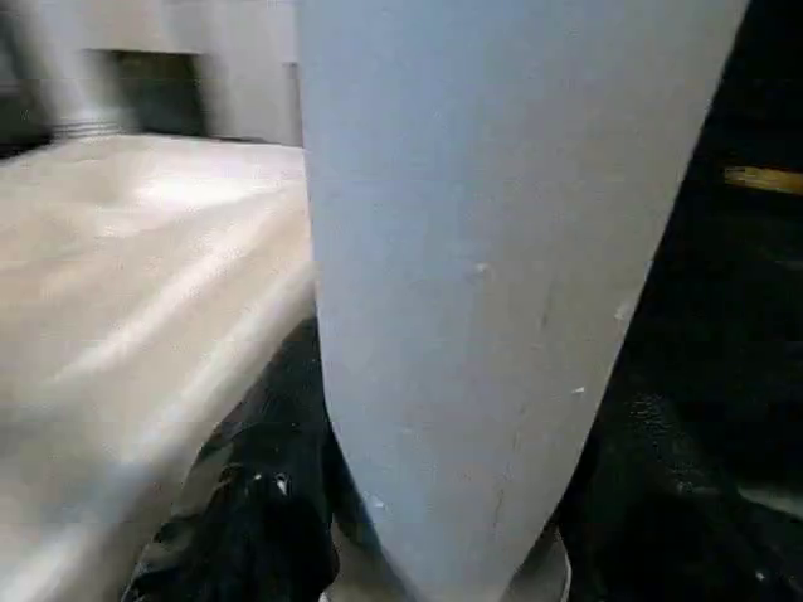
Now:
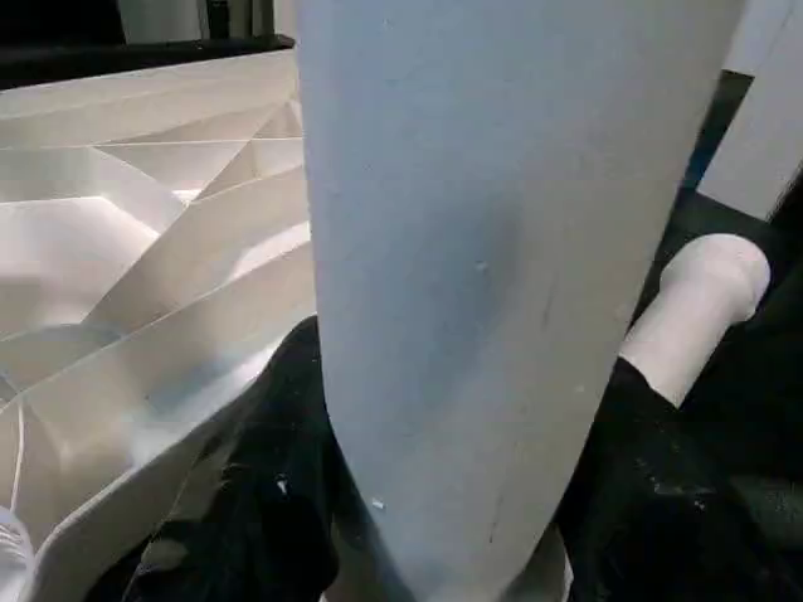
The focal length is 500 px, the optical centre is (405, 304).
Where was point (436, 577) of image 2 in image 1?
moved
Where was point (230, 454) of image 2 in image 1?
on the gripper
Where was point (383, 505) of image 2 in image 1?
moved
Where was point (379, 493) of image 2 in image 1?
moved
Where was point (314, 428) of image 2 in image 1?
on the gripper
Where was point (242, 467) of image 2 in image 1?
on the gripper
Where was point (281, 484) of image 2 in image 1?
on the gripper
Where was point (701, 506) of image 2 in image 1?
on the gripper
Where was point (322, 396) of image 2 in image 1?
on the gripper
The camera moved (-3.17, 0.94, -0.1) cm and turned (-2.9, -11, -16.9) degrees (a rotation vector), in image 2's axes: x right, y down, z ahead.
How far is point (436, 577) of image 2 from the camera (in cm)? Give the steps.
In image 1: it moved, so can't triangulate
Depth by eye ~ 7.4 cm
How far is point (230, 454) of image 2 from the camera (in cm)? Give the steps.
In image 1: it moves with the camera, so can't triangulate
Depth by eye ~ 6.2 cm
